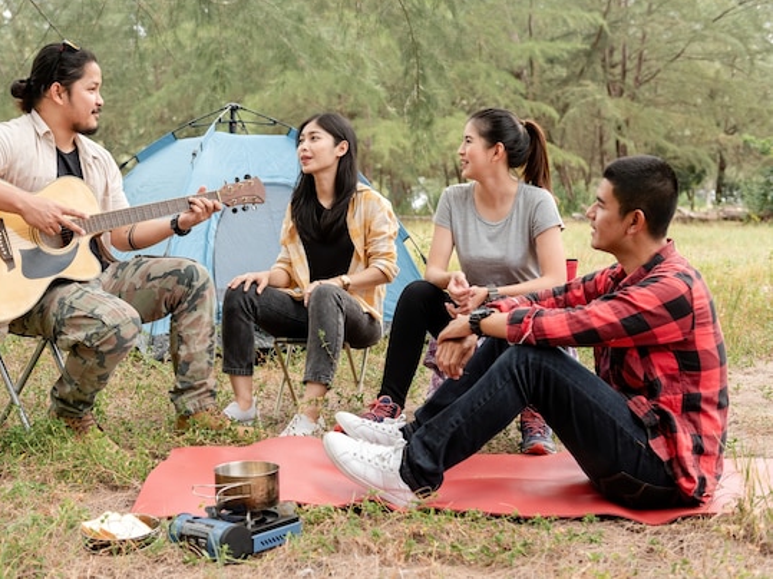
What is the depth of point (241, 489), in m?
2.385
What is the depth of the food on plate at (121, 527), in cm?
237.1
